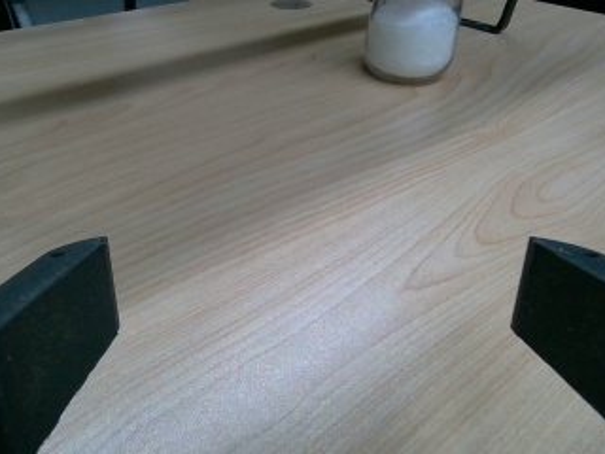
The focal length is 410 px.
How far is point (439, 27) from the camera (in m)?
0.206
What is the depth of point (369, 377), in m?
0.095
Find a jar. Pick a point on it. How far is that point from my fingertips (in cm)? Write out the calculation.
Where the fingertips would meet: pixel (307, 255), depth ≈ 11.4 cm
Jar: pixel (413, 27), depth ≈ 20.5 cm
Ahead = object depth − fingertip depth = 20.5 − 11.4 = 9.1 cm
Right of the fingertips ≈ 6.1 cm
Down from the fingertips ≈ -10.8 cm
Total distance = √(ahead² + right² + down²) = √(9.1² + 6.1² + (-10.8)²) = 15.4 cm
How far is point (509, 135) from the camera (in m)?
0.185
